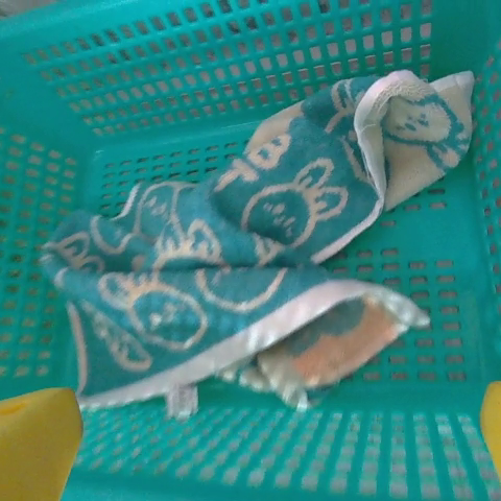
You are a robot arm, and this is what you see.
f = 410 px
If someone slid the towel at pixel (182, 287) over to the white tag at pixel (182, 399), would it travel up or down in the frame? Down
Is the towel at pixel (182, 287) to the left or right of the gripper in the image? Left
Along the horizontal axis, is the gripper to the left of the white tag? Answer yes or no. No
